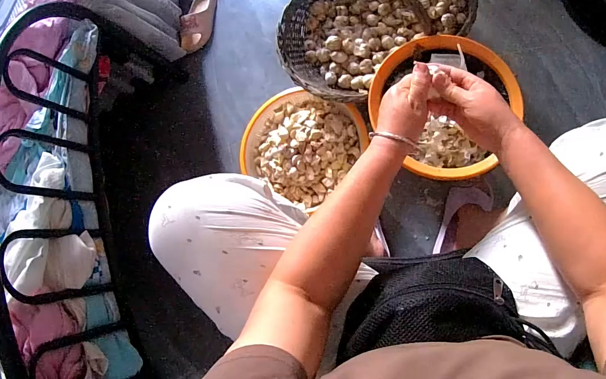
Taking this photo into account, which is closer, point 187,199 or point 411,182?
point 187,199

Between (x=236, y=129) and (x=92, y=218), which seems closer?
(x=92, y=218)

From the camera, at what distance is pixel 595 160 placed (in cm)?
30.6

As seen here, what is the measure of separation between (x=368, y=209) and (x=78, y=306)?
48.1 cm

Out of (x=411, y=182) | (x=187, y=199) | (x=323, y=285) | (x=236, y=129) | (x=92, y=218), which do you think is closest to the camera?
(x=323, y=285)

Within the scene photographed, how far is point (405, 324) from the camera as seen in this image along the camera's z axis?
33.0 cm

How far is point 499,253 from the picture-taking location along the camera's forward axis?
39.9cm

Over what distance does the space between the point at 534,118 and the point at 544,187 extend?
23.04 inches

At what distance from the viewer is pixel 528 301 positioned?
13.83 inches

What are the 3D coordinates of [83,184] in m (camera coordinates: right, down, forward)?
(-0.407, -0.024, 0.555)

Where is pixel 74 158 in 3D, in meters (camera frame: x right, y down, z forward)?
(-0.438, -0.074, 0.565)

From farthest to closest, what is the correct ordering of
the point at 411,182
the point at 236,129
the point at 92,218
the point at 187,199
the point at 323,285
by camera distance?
the point at 236,129 → the point at 411,182 → the point at 92,218 → the point at 187,199 → the point at 323,285

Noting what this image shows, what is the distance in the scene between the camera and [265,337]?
0.288 m

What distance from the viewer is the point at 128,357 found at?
0.502 meters

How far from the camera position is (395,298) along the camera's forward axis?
34.9 cm

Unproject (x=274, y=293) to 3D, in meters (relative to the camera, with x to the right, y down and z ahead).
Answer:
(-0.032, 0.107, 0.357)

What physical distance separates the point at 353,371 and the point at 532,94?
854 mm

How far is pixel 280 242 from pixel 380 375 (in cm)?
23.3

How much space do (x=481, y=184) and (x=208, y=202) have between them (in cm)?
64.0

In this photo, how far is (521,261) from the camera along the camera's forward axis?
0.371 metres

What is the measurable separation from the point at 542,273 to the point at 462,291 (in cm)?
12.3

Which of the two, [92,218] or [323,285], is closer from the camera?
[323,285]

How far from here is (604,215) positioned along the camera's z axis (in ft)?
0.870
